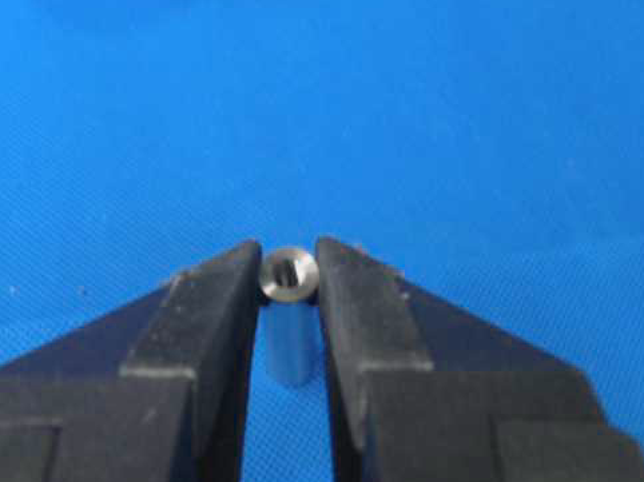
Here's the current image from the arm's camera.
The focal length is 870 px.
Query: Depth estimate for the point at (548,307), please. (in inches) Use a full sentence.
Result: The point at (548,307) appears at a camera distance of 8.4 in.
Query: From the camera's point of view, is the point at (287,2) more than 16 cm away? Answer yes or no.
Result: Yes.
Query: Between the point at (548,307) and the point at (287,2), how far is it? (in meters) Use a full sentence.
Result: The 3D distance between the point at (287,2) and the point at (548,307) comes to 0.117 m.
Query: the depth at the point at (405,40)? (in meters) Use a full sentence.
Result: The estimated depth of the point at (405,40) from the camera is 0.252 m.
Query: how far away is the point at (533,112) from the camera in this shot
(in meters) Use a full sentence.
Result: Looking through the camera, the point at (533,112) is about 0.242 m away.
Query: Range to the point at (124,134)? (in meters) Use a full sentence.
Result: The camera sees the point at (124,134) at a depth of 0.230 m.
